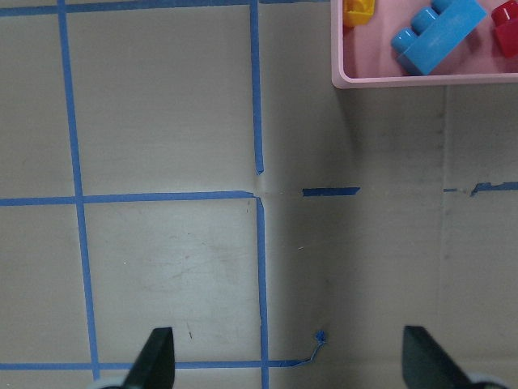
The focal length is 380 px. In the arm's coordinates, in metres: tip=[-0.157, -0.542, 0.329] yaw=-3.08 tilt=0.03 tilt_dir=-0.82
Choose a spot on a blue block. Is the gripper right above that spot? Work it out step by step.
Blue block: pixel (441, 26)
Where the gripper would land: (277, 216)
Offset right in the image ≈ 0.190 m
Offset up in the image ≈ 0.221 m
Image right, in the arm's axes = (cos(yaw), sin(yaw)) = (cos(-3.08), sin(-3.08)) = (-0.998, -0.062)
Image up, in the arm's axes = (-sin(yaw), cos(yaw)) = (0.062, -0.998)
Move = offset right × image right + offset up × image up = 0.190 × (-0.998, -0.062) + 0.221 × (0.062, -0.998) = (-0.176, -0.232) m
Goal = tip + move = (-0.157, -0.542) + (-0.176, -0.232) = (-0.333, -0.774) m
Length of the move = √((-0.176)² + (-0.232)²) = 0.291 m
Lined up (within 0.02 m)? 0.291 ≥ 0.02, so no
